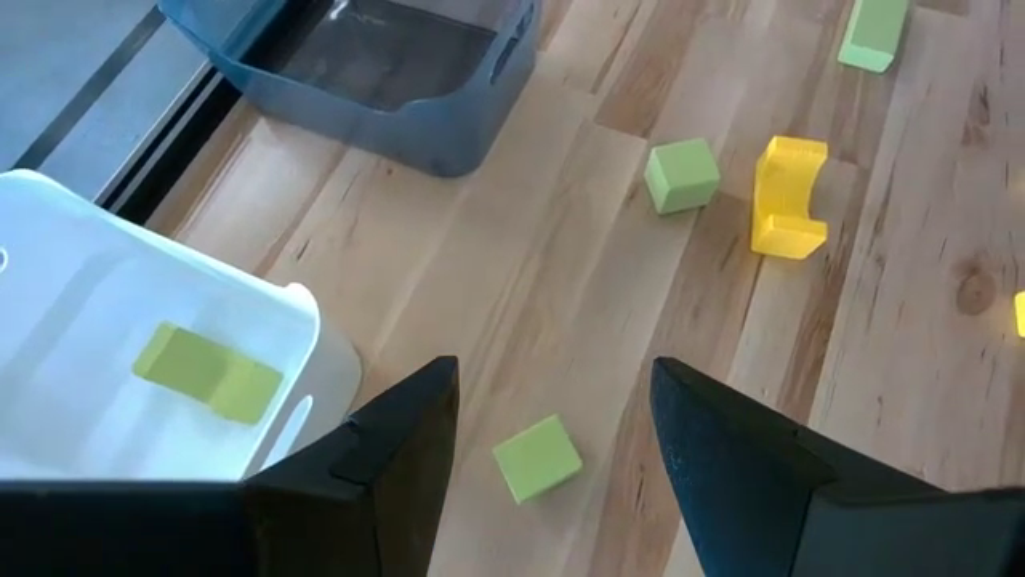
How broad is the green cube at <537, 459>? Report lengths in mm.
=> That'd be about 37 mm.
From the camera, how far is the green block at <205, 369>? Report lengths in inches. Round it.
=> Close to 11 in.
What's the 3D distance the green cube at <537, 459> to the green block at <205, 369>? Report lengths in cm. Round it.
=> They're about 18 cm apart.
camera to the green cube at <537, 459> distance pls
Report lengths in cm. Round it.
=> 25 cm.
